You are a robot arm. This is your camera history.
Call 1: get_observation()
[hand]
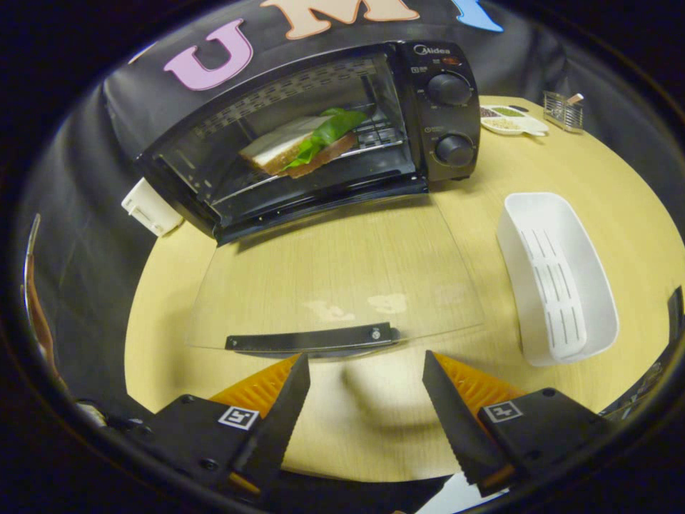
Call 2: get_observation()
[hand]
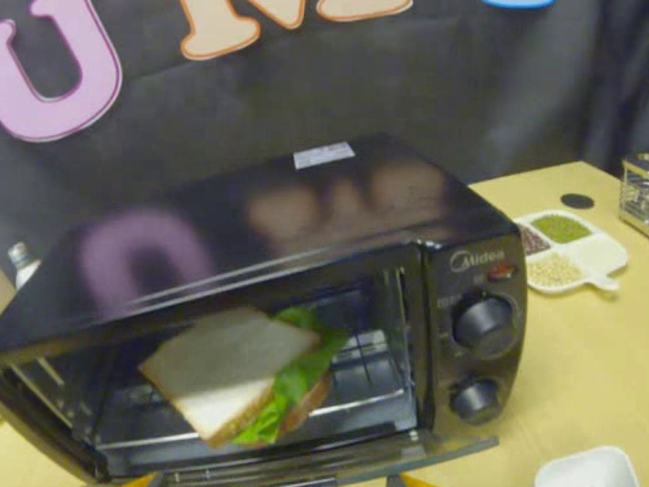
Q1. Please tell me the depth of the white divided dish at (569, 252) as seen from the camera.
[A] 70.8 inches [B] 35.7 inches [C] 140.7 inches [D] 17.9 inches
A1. [D]

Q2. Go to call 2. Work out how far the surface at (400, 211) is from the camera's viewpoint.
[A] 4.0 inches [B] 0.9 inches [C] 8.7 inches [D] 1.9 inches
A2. [C]

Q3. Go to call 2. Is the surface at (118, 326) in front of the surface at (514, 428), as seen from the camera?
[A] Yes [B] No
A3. [A]

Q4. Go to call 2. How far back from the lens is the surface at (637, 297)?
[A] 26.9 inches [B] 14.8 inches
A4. [B]

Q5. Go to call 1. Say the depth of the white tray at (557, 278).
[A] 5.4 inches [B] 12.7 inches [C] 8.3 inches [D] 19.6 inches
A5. [A]

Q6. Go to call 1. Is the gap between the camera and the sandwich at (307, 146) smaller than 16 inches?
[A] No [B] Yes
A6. [B]

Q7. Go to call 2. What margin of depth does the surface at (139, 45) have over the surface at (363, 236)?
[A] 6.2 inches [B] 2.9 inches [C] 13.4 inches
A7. [C]

